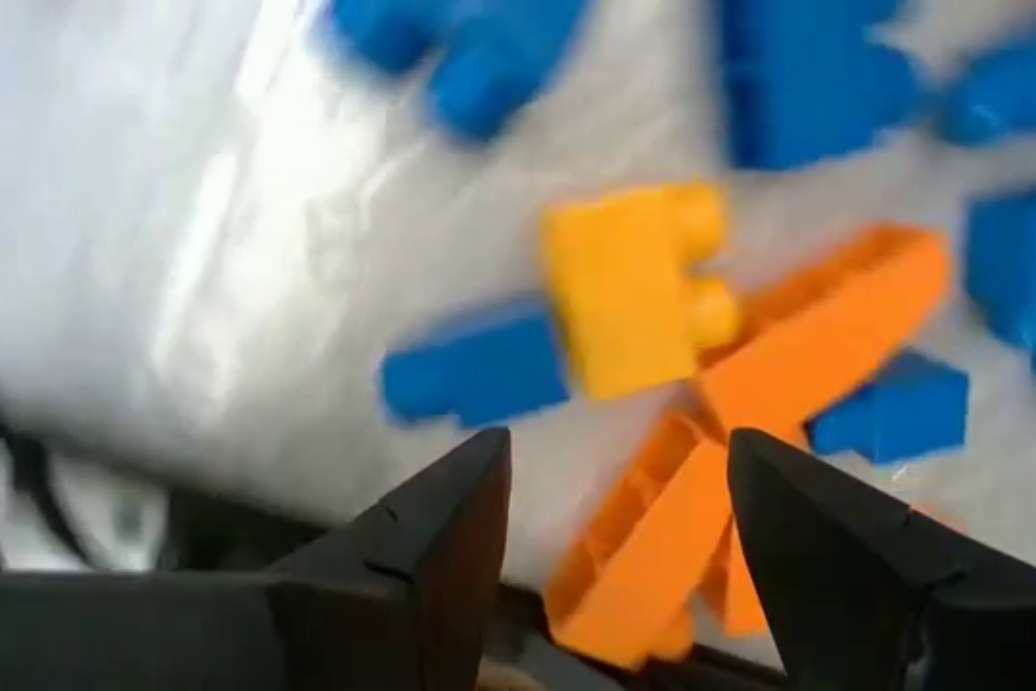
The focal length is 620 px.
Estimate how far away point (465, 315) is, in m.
0.222
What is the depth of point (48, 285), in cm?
19.4
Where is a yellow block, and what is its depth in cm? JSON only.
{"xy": [634, 288], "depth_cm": 19.4}
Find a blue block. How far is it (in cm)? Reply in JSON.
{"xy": [472, 365], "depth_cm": 19.9}
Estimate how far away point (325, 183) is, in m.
0.201
